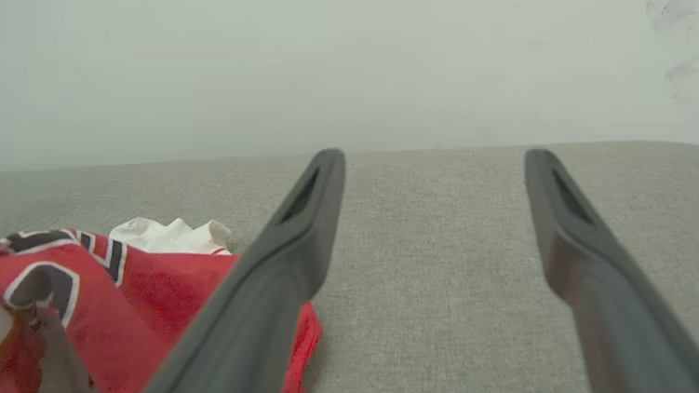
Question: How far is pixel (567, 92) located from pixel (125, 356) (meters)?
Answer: 0.596 m

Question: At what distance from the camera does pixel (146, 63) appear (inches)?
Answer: 27.0 in

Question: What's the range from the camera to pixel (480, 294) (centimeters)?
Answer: 30.1 cm

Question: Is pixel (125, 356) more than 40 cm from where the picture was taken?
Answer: no

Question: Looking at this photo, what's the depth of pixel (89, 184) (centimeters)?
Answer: 52.5 cm

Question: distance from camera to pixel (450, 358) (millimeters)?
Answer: 267 mm

